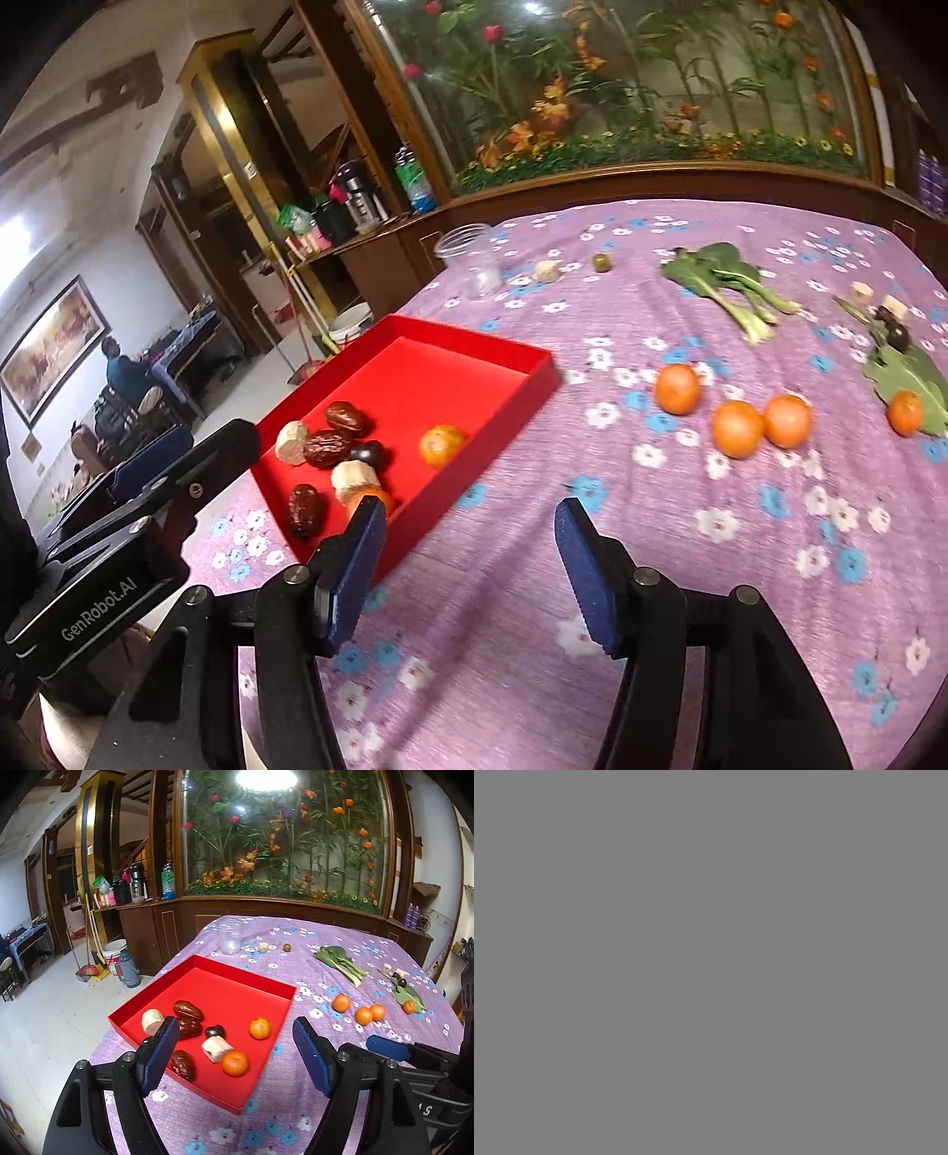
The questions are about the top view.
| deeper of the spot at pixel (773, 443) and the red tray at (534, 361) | the red tray at (534, 361) |
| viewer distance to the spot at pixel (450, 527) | 0.23 m |
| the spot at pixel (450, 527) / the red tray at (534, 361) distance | 0.15 m |
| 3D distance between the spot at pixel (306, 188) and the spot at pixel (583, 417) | 2.30 m |
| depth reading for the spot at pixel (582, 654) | 0.14 m |
